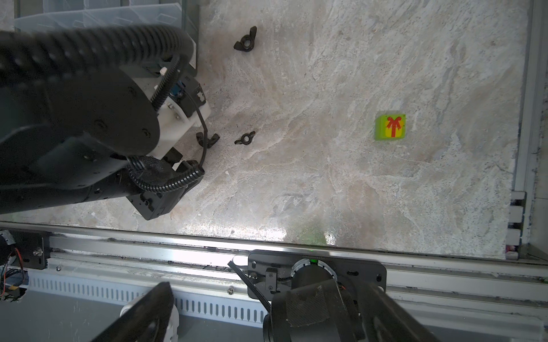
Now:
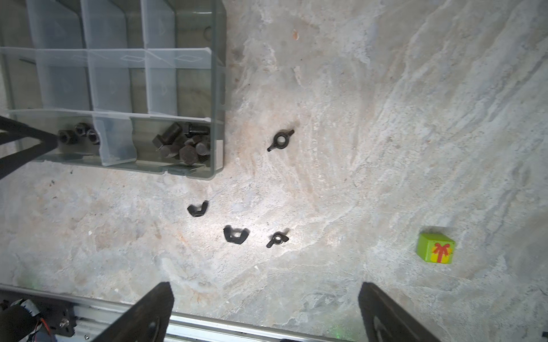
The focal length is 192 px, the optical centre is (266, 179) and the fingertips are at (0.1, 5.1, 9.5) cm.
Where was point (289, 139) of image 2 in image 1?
[254, 43]
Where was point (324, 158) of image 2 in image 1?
[285, 56]
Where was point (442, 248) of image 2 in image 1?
[395, 122]
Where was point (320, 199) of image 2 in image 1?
[284, 96]
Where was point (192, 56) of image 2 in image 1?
out of view
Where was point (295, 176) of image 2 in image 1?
[260, 76]
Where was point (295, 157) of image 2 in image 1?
[260, 58]
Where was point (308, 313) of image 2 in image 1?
[277, 217]
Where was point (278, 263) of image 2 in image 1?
[247, 165]
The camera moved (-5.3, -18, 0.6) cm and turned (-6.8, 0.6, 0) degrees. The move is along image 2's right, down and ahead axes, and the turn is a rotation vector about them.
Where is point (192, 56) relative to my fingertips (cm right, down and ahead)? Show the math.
In image 1: out of view, so can't triangulate
Depth by eye ≈ 23.1 cm
Right of the camera ≈ -9.0 cm
Down from the camera ≈ -13.9 cm
Offset = (right, down, depth) − fingertips = (-9.0, -13.9, 23.1) − (0.1, 5.1, 9.5) = (-9.1, -19.0, 13.6) cm
Between the fingers? no
